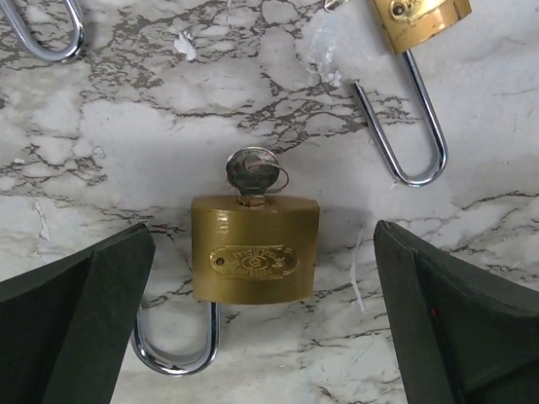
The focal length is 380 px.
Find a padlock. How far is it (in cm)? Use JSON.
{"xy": [254, 238], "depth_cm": 13.5}
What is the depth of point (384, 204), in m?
0.160
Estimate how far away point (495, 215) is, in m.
0.167
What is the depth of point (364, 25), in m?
0.139
